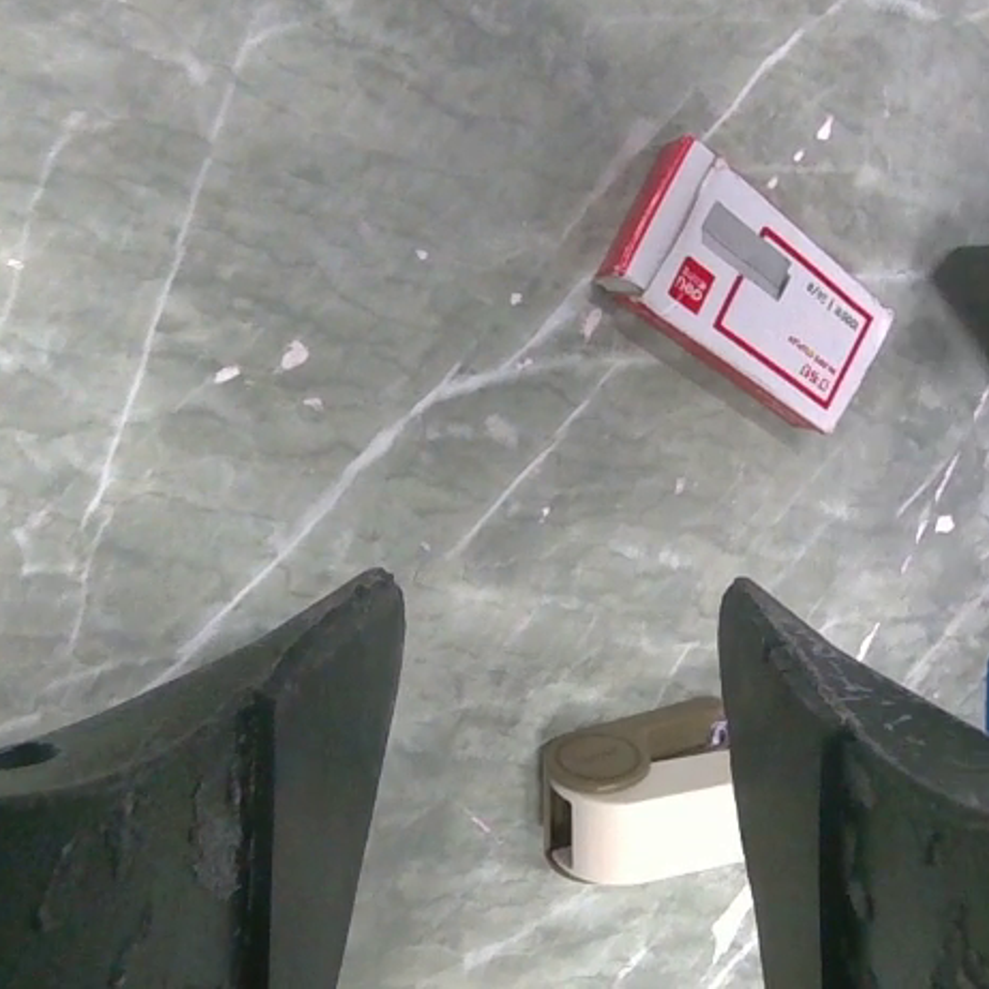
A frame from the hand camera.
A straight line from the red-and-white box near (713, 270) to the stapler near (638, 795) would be 4.8 in long.
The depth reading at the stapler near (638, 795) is 8.4 in.
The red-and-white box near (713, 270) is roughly 1.5 in across.
